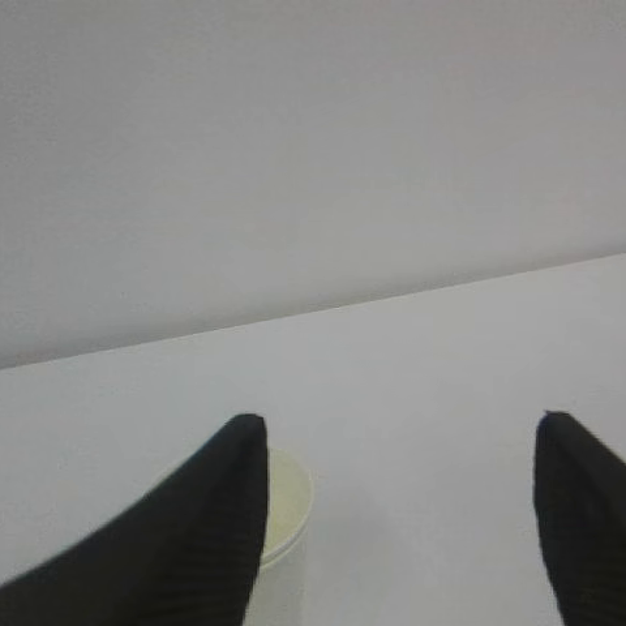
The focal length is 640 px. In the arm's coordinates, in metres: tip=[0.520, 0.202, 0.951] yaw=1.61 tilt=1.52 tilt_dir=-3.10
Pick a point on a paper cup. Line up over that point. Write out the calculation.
Paper cup: at (279, 586)
Where the gripper would land: below the image
Offset right in the image: about -0.042 m
Offset up in the image: about 0.084 m
Image right, in the arm's axes = (cos(yaw), sin(yaw)) = (cos(1.61), sin(1.61)) = (-0.039, 0.999)
Image up, in the arm's axes = (-sin(yaw), cos(yaw)) = (-0.999, -0.039)
Move = offset right * image right + offset up * image up = -0.042 * (-0.039, 0.999) + 0.084 * (-0.999, -0.039) = (-0.082, -0.045) m
New position = tip + move = (0.520, 0.202) + (-0.082, -0.045) = (0.438, 0.157) m
Length of the move = sqrt((-0.082)^2 + (-0.045)^2) = 0.094 m
Lined up before moving (within 0.02 m)? 0.094 >= 0.02, so no
